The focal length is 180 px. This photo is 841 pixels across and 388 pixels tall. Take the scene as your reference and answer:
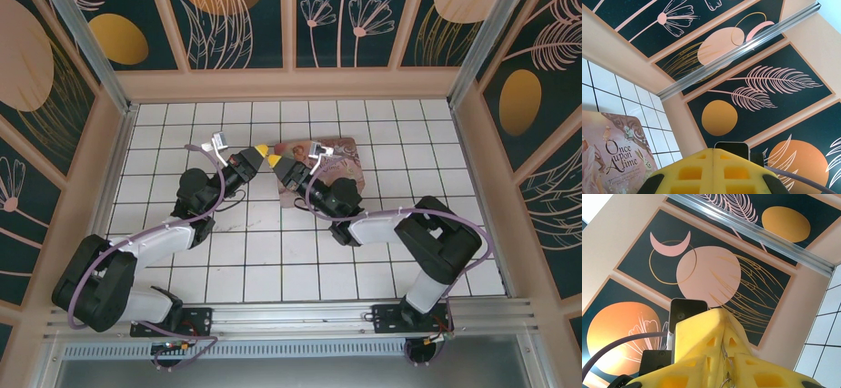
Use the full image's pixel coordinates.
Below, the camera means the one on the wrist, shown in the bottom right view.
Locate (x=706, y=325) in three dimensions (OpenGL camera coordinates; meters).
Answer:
(-0.003, -0.020, -0.105)

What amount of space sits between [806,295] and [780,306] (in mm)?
114

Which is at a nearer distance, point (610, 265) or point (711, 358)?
point (711, 358)

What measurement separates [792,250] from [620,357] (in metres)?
0.751

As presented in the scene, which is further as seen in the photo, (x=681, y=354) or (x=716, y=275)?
(x=716, y=275)

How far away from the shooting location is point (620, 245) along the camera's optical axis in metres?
0.743

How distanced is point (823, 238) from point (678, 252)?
20.85 inches

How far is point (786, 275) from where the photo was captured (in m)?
0.706

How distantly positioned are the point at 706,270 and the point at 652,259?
218 millimetres

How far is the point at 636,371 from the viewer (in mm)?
622

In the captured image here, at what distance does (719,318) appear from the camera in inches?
4.03

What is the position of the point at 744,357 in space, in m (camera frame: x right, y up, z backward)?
(0.015, -0.030, -0.082)

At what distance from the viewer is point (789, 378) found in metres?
0.063

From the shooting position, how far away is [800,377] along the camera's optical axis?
0.064 m

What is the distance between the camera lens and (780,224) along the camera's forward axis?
653 mm

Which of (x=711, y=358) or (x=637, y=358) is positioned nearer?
(x=711, y=358)

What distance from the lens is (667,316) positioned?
67.1cm

